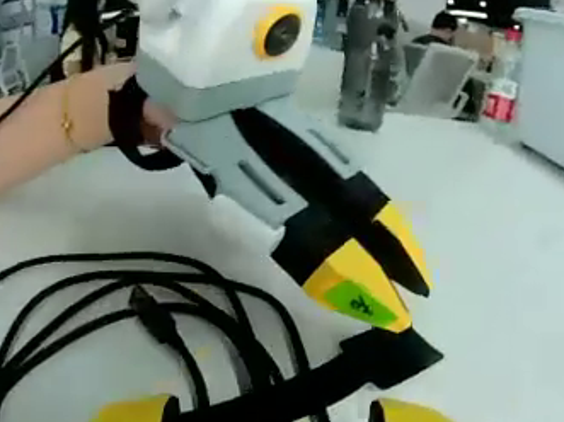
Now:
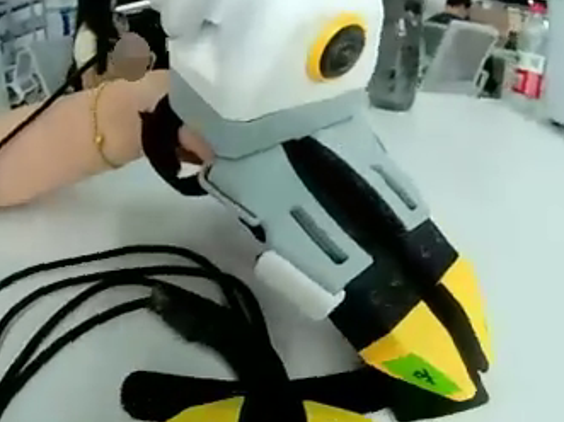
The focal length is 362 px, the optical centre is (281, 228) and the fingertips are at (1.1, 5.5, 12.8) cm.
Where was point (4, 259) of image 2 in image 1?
out of view
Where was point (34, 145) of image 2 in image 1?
[12, 132]
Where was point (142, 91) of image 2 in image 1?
[112, 73]
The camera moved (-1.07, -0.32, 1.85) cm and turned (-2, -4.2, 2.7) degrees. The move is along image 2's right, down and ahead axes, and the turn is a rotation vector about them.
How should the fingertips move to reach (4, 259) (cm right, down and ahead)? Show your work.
In image 1: out of view, so can't triangulate
Estimated depth ≈ 19.5 cm
Right of the camera ≈ -19.2 cm
Down from the camera ≈ 2.2 cm
Offset = (right, down, depth) - fingertips = (-19.2, 2.2, 19.5) - (1.1, 5.5, 12.8) = (-20.3, -3.3, 6.7) cm
Between the fingers? no
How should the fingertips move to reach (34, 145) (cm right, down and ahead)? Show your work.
In image 1: (12, 132)
Lens distortion: too large to triangulate
Estimated depth ≈ 21.7 cm
Right of the camera ≈ -18.3 cm
Down from the camera ≈ -6.1 cm
Offset = (right, down, depth) - fingertips = (-18.3, -6.1, 21.7) - (1.1, 5.5, 12.8) = (-19.4, -11.6, 8.9) cm
Between the fingers? no
